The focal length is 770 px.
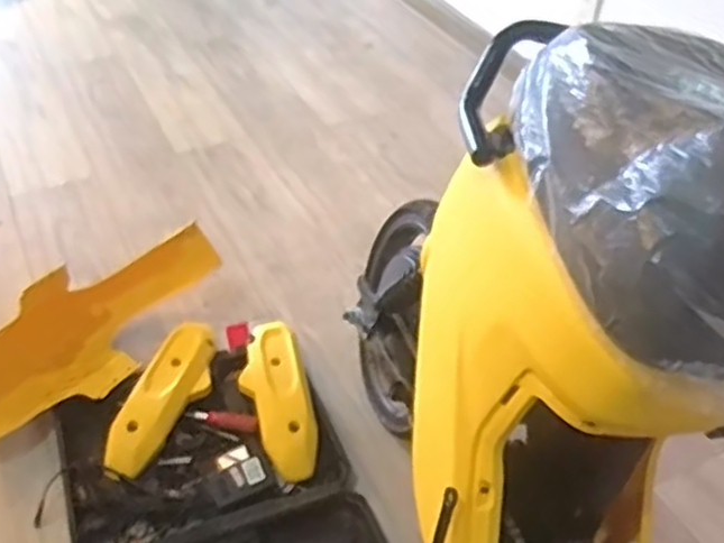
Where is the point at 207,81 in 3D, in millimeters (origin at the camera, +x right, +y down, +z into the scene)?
(-421, -517, 2095)

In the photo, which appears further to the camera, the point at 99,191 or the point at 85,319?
the point at 99,191

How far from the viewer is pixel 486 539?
0.80 meters

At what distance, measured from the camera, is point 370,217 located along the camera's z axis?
175.1cm

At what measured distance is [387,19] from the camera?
7.274ft

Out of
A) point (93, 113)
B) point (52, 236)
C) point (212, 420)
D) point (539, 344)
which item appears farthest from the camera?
point (93, 113)

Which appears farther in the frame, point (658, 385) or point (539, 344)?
point (539, 344)

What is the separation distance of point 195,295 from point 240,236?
15.4cm

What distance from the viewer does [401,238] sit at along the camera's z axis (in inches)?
49.80

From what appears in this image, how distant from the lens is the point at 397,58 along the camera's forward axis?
223.1 cm

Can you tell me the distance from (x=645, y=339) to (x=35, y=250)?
1327 millimetres

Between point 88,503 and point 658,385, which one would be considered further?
point 88,503

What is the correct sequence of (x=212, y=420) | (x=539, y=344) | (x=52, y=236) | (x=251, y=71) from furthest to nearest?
(x=251, y=71), (x=52, y=236), (x=212, y=420), (x=539, y=344)

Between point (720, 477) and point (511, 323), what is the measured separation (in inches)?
28.03

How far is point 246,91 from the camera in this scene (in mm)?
2046

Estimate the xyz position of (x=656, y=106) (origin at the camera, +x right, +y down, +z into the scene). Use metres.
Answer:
(0.234, -0.132, 0.622)

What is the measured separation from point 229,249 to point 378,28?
1000 mm

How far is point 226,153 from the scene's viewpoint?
5.943ft

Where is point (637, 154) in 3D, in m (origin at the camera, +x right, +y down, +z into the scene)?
(0.221, -0.094, 0.626)

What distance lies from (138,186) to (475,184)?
1.05 m

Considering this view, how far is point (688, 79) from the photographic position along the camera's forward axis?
25.16 inches

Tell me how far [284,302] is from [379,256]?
267mm

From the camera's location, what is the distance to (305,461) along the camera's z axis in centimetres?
118.4
